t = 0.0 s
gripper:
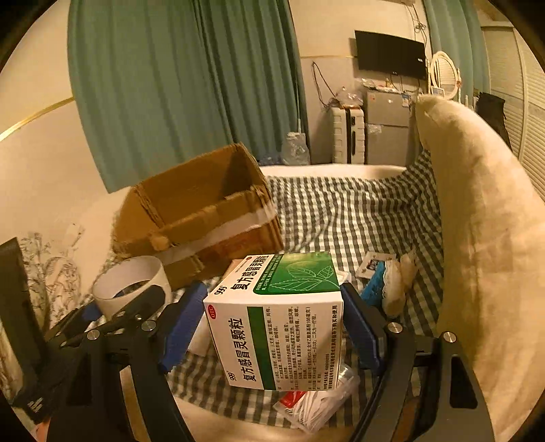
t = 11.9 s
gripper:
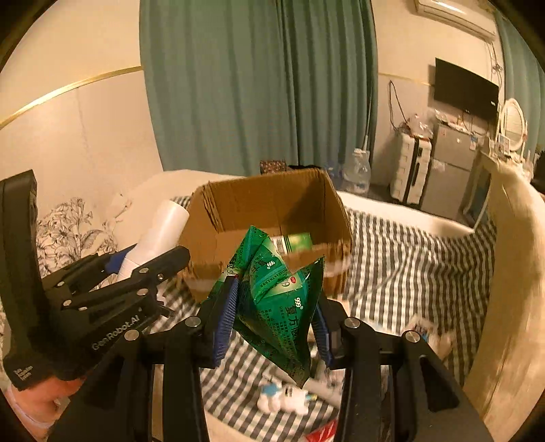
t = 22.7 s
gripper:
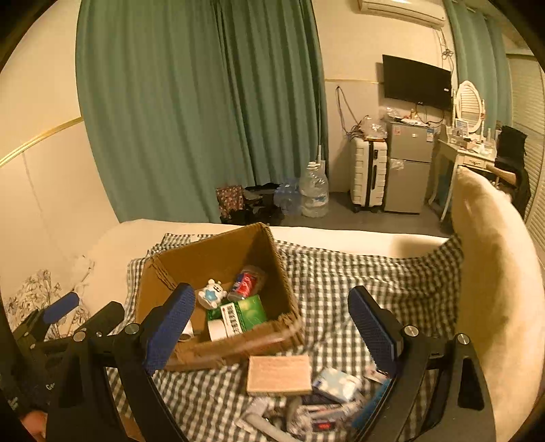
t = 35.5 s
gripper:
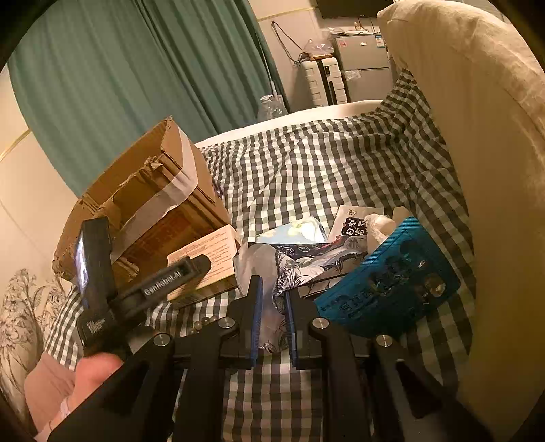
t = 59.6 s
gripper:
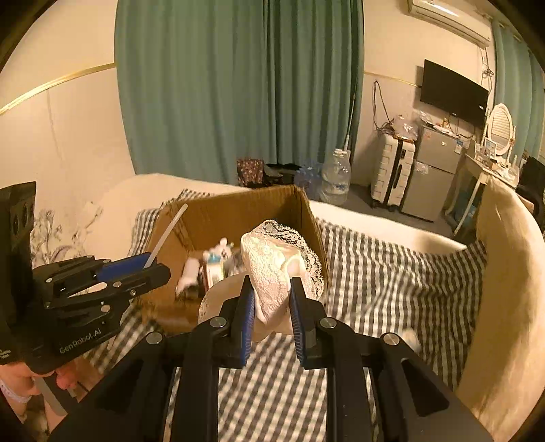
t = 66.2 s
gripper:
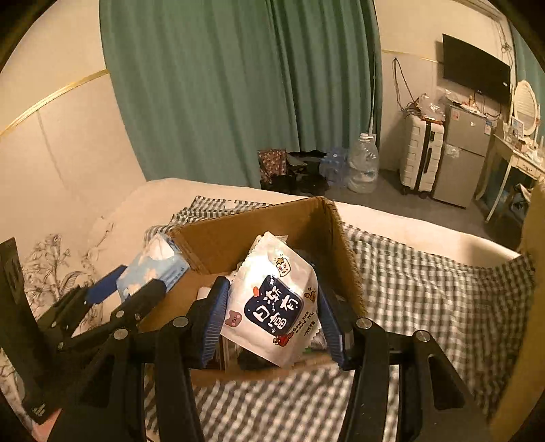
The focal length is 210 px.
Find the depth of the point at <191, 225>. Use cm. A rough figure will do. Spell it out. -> thirty-two centimetres
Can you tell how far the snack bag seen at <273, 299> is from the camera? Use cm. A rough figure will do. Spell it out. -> eleven centimetres
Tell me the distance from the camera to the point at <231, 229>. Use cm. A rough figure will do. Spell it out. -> thirty-three centimetres
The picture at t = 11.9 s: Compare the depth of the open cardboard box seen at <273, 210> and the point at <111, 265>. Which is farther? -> the open cardboard box seen at <273, 210>
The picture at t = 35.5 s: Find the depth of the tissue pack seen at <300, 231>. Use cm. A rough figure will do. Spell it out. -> twenty-five centimetres
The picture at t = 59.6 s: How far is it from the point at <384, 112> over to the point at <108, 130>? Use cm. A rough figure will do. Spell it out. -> two hundred two centimetres
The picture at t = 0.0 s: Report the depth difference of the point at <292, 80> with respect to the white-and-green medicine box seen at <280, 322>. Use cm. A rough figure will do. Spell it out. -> one hundred fifty-nine centimetres
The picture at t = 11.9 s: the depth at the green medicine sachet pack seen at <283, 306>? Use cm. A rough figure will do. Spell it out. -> nine centimetres
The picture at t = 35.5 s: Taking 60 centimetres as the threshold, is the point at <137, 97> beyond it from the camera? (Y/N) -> Y
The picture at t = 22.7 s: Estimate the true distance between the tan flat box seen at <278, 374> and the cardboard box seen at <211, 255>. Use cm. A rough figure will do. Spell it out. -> twenty-eight centimetres
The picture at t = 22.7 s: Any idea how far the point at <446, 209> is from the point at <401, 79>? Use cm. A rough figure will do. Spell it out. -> one hundred twenty-two centimetres
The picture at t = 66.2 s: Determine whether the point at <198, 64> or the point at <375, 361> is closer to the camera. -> the point at <375, 361>
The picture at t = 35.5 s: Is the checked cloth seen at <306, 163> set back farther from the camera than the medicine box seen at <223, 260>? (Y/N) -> Y
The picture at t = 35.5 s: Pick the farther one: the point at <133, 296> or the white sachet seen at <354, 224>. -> the white sachet seen at <354, 224>
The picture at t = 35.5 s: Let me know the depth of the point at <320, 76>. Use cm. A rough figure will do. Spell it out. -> one hundred twenty-two centimetres
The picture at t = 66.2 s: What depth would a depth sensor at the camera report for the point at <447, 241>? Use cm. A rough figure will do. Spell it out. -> thirty-six centimetres
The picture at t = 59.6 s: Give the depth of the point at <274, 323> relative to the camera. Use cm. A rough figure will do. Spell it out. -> eleven centimetres
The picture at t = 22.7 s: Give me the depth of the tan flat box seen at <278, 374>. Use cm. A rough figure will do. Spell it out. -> twenty-eight centimetres
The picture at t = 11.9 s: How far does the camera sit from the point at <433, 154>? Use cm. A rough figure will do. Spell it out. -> one hundred twenty-one centimetres
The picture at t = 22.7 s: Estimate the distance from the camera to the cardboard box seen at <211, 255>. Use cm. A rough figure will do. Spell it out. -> forty-four centimetres
